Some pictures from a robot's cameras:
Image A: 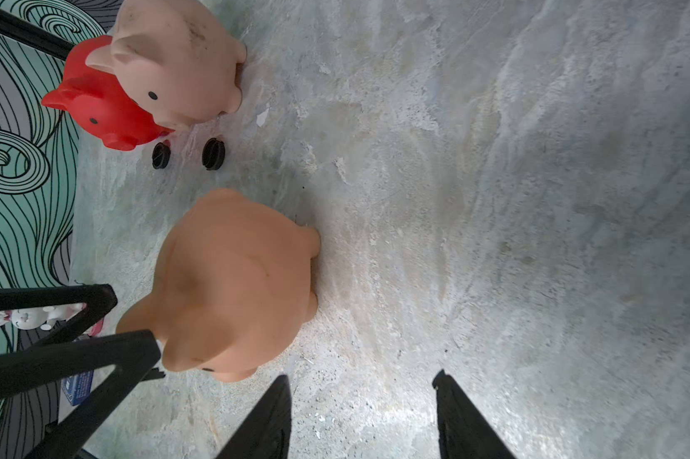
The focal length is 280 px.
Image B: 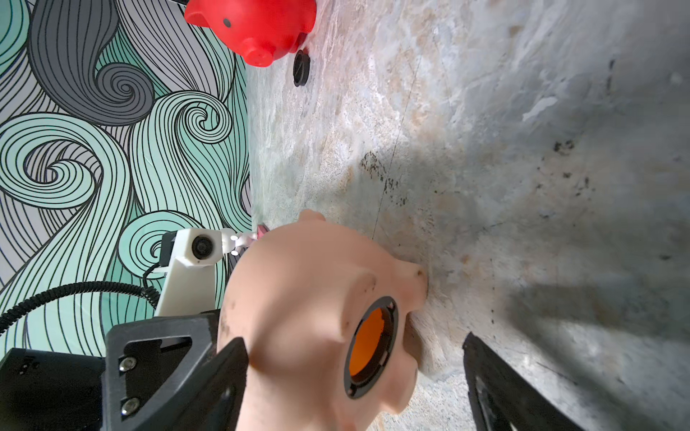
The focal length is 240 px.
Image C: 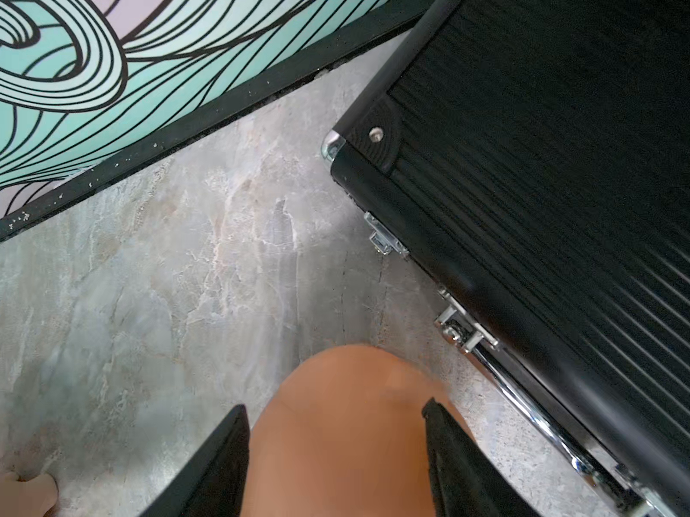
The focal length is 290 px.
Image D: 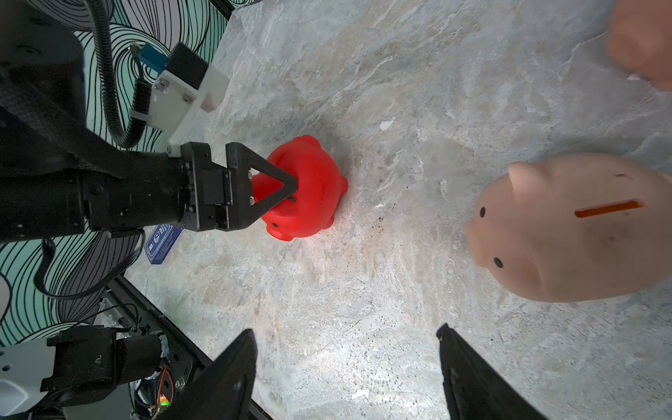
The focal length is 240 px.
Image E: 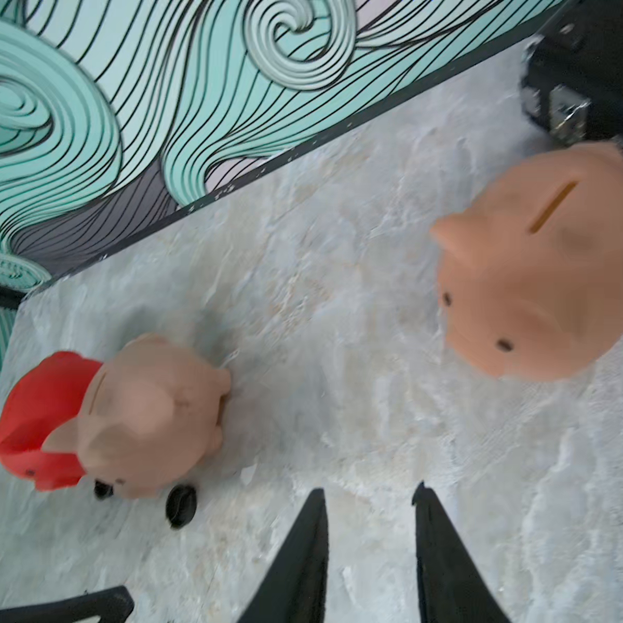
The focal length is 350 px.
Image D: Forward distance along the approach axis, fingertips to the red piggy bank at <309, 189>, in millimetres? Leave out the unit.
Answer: 190
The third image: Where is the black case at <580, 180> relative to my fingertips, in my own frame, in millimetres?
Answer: 96 to the right, 62 up and 52 forward
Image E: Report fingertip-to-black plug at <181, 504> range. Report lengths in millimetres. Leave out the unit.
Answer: 313
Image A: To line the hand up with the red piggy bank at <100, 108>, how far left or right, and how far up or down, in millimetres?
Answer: 287 to the left and 62 up
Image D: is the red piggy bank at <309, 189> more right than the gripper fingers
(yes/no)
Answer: No.
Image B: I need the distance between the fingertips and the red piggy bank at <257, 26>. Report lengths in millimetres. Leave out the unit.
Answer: 260
